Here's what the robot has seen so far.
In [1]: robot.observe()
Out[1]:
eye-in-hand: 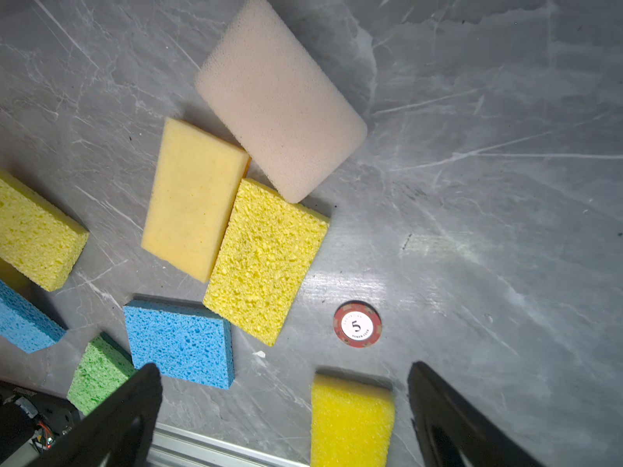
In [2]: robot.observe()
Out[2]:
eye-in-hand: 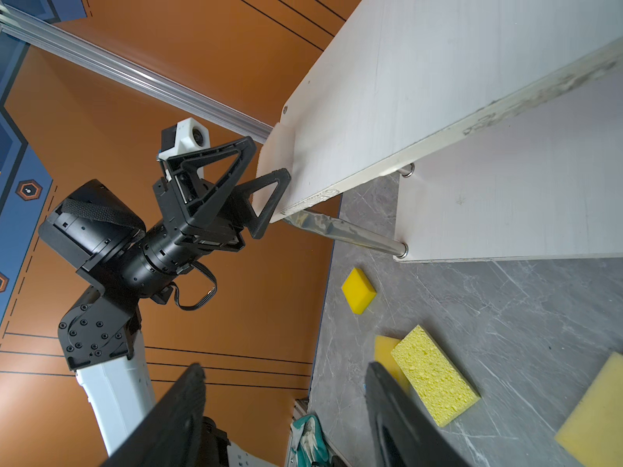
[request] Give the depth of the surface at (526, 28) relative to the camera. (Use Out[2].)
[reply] In camera coordinates, the surface at (526, 28) has a depth of 12.6 cm.
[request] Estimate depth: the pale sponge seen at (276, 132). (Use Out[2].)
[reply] From the lens, the pale sponge seen at (276, 132) is about 35.2 cm away.
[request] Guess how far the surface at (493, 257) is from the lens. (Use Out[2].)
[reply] The distance between the camera and the surface at (493, 257) comes out to 39.2 cm.
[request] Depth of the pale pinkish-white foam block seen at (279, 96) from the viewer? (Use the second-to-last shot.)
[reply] The pale pinkish-white foam block seen at (279, 96) sits 17.3 cm from the camera.
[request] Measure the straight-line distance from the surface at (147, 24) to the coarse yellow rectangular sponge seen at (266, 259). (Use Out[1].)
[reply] The coarse yellow rectangular sponge seen at (266, 259) lies at a distance from the surface at (147, 24) of about 20.5 cm.
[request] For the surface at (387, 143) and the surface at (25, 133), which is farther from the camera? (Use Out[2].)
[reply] Of the surface at (387, 143) and the surface at (25, 133), the one farther from the camera is the surface at (25, 133).
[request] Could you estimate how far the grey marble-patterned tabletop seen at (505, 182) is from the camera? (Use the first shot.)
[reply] The range from the camera to the grey marble-patterned tabletop seen at (505, 182) is 18.7 cm.
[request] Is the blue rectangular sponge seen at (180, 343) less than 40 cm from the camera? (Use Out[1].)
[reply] yes
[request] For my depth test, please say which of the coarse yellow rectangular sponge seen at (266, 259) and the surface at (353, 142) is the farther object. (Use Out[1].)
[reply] Between the coarse yellow rectangular sponge seen at (266, 259) and the surface at (353, 142), the greater distance from the camera belongs to the coarse yellow rectangular sponge seen at (266, 259).
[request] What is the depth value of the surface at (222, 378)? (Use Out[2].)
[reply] The distance between the lens and the surface at (222, 378) is 71.8 cm.
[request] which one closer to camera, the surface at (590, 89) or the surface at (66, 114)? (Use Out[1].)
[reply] Of the surface at (66, 114) and the surface at (590, 89), the one nearer the lens is the surface at (590, 89).
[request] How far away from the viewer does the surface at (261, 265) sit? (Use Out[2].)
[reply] Seen from the camera, the surface at (261, 265) lies at a depth of 78.9 cm.
